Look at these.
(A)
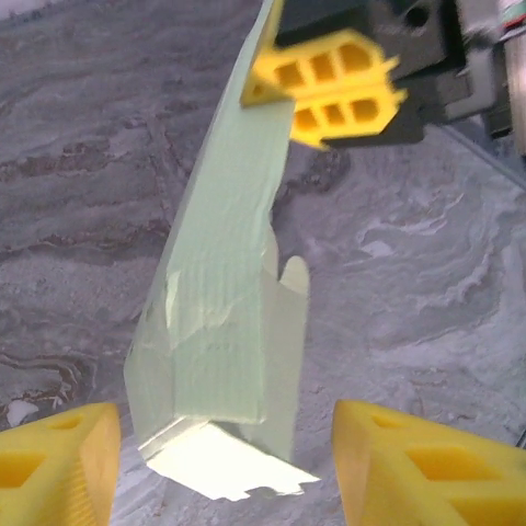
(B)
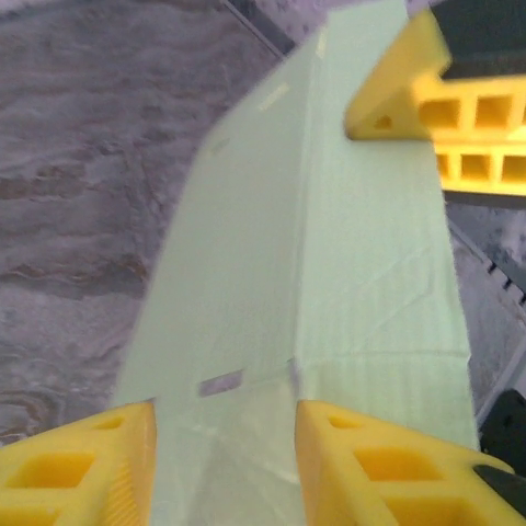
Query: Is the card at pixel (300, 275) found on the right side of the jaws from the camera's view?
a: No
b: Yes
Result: b
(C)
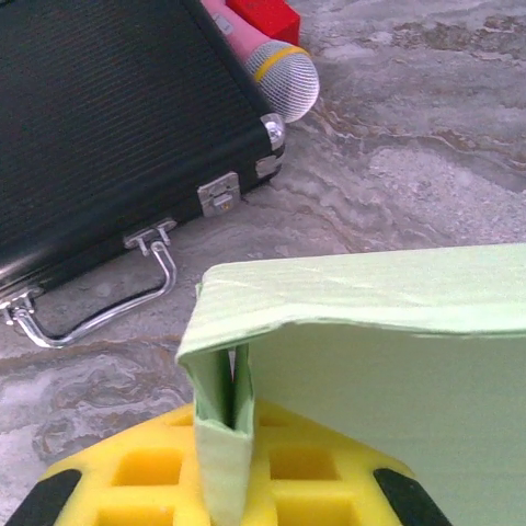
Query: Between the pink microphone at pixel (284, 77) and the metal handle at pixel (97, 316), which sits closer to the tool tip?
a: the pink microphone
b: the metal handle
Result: b
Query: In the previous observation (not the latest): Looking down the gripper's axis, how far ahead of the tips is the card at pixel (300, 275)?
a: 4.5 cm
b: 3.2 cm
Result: b
